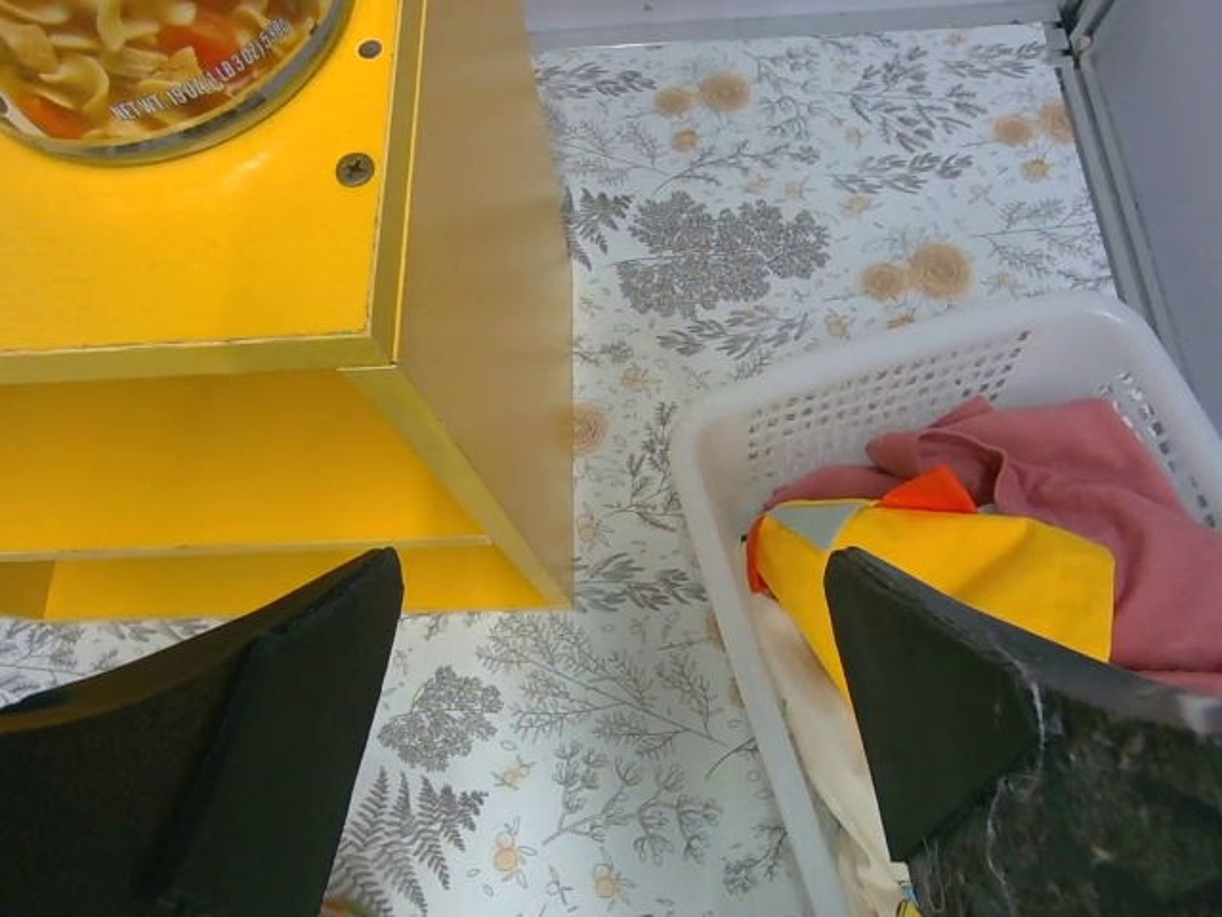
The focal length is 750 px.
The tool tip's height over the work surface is 12.5 inches.
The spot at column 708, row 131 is 0.0 inches above the work surface.
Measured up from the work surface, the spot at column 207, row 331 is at 13.7 inches.
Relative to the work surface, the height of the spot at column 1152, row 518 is 4.3 inches.
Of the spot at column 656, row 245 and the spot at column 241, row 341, the spot at column 656, row 245 is lower.
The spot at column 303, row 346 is 13.6 inches above the work surface.
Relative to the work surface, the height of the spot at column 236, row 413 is 7.5 inches.
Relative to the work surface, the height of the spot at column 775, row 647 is 3.6 inches.
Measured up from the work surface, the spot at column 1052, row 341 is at 3.4 inches.
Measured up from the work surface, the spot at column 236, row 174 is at 13.7 inches.
